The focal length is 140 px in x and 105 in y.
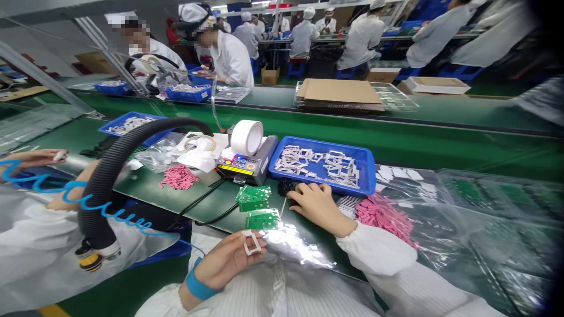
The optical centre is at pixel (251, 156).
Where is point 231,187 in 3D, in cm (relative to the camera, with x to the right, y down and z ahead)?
(-6.4, 13.5, 44.7)

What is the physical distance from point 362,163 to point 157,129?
0.514 m

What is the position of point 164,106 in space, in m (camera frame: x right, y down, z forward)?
(-0.746, -0.567, 1.177)

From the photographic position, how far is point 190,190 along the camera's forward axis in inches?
16.46

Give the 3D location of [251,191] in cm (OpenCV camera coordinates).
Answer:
(-0.1, 13.0, 38.2)

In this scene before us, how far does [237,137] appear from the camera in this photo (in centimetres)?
26.0

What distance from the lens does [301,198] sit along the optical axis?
0.292m

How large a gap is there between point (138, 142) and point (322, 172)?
45.2 centimetres

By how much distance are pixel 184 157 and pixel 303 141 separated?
1.154 feet

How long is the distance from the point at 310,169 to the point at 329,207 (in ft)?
0.597

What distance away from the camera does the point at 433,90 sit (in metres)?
1.304

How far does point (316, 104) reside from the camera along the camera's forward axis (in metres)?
0.670

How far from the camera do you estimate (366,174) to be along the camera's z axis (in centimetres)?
35.3

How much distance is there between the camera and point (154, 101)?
100.1cm

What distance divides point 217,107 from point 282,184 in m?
0.753

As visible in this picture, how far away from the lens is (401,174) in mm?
372

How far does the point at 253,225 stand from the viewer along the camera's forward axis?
0.331m

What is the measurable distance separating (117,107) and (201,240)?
6.453 ft
